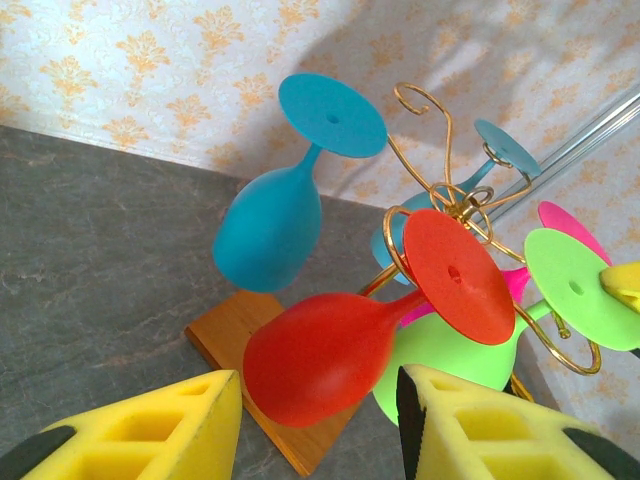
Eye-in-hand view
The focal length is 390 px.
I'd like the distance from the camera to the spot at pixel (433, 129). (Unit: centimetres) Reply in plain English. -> Roughly 67.9 centimetres.
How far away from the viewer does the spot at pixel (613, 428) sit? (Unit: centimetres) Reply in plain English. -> 68.7 centimetres from the camera.
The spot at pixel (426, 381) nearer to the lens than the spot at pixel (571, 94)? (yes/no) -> yes
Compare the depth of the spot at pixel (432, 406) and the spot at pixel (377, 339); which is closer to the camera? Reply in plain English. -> The spot at pixel (432, 406) is the nearer one.
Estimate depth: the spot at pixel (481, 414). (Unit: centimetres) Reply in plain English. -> I'd estimate 7.0 centimetres.
